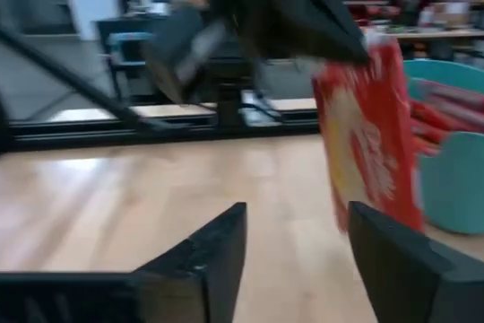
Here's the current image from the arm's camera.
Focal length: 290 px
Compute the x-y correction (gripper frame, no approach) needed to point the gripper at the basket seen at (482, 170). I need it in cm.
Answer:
Right by 17.3 cm / down by 3.8 cm
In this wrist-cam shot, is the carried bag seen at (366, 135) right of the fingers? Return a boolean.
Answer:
True
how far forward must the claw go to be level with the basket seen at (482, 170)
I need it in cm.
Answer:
Approximately 13.4 cm
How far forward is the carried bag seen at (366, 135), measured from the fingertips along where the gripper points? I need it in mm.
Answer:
Approximately 94 mm
